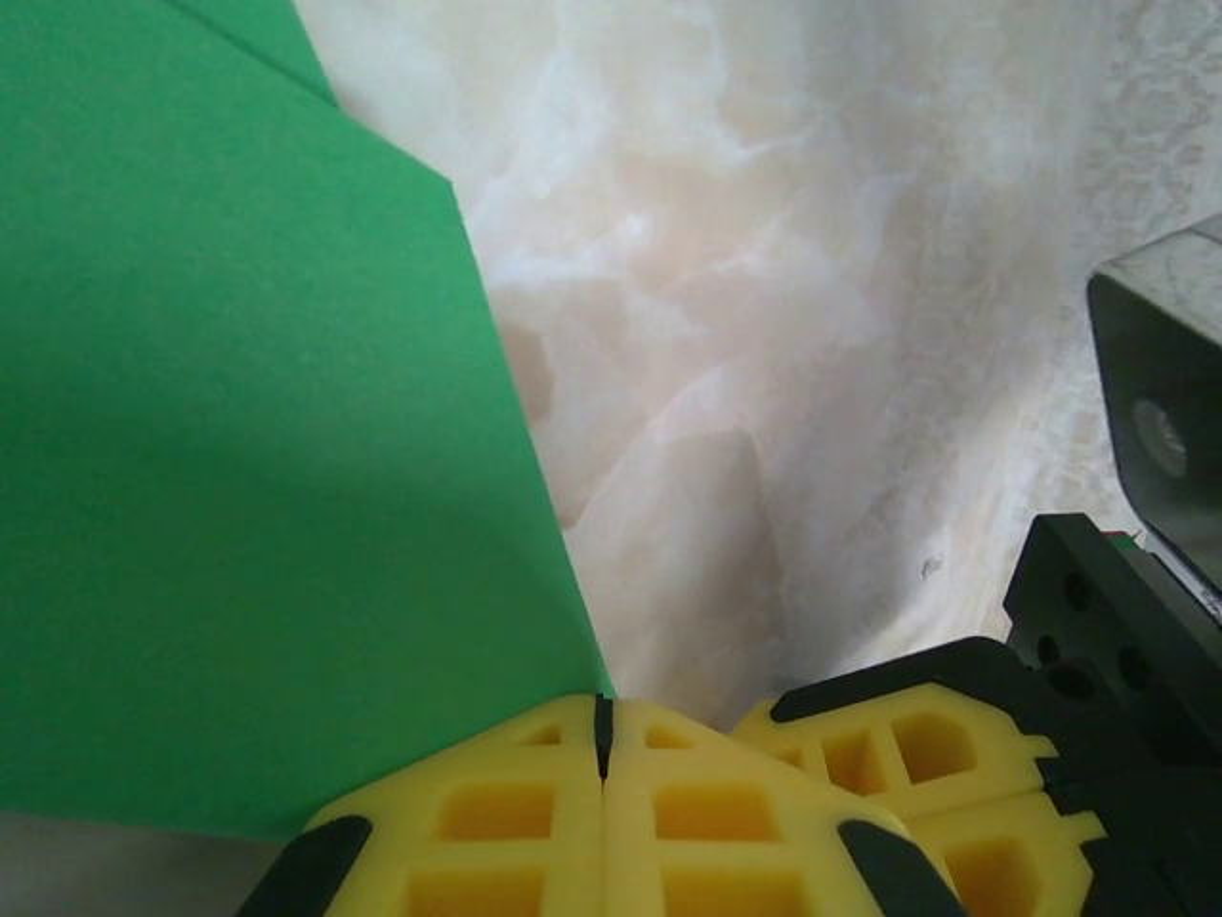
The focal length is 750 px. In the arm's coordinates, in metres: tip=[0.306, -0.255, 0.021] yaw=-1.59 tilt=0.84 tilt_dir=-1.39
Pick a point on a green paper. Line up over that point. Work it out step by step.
Green paper: at (230, 421)
Going straight down, the gripper lands at: (585, 727)
Gap right in the image ≈ -0.037 m
Gap up in the image ≈ 0.047 m
Image right, in the arm's axes = (cos(yaw), sin(yaw)) = (cos(-1.59), sin(-1.59)) = (-0.019, -1.000)
Image up, in the arm's axes = (-sin(yaw), cos(yaw)) = (1.000, -0.019)
Move = gap right × image right + gap up × image up = -0.037 × (-0.019, -1.000) + 0.047 × (1.000, -0.019) = (0.048, 0.036) m
Target = tip + move = (0.306, -0.255) + (0.048, 0.036) = (0.354, -0.219) m
Length of the move = √(0.048² + 0.036²) = 0.060 m
Lined up already (within 0.02 m)? 0.060 ≥ 0.02, so no
